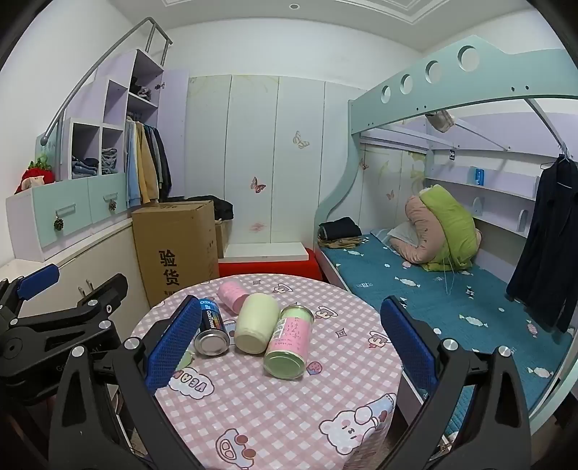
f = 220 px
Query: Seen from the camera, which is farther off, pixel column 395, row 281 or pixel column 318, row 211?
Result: Looks like pixel column 318, row 211.
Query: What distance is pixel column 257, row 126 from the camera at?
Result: 5.4 ft from the camera.
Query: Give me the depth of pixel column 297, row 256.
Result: Depth: 5.4 ft.
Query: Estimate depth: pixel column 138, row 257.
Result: 3.6 ft, roughly.
